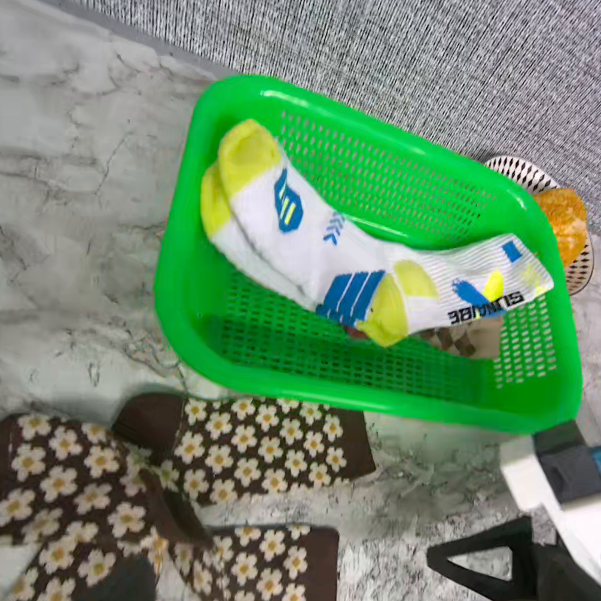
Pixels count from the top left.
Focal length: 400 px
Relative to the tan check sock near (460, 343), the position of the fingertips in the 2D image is lower.
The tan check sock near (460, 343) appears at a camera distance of 441 millimetres.
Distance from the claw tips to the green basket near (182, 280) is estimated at 214 millimetres.
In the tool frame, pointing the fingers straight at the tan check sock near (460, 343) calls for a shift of 134 millimetres right and 106 millimetres down.
